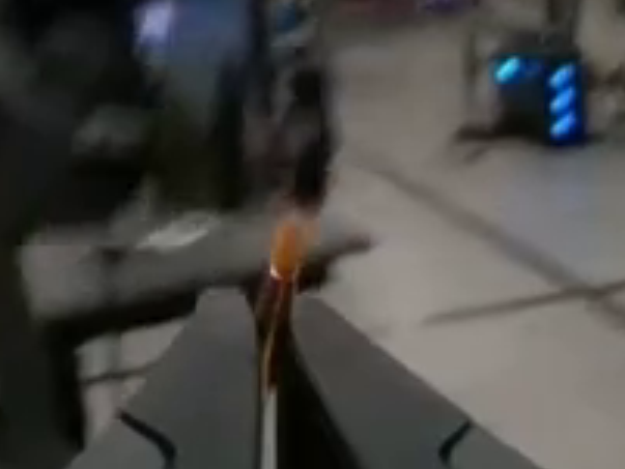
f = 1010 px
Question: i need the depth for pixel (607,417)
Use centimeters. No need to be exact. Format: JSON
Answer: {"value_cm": 284}

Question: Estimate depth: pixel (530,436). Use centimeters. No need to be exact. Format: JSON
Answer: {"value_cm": 278}

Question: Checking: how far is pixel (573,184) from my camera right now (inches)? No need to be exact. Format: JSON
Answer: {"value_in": 185}

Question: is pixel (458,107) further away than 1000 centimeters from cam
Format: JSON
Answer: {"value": false}

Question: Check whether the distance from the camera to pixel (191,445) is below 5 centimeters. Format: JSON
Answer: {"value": false}

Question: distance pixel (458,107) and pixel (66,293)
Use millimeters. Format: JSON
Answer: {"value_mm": 4672}

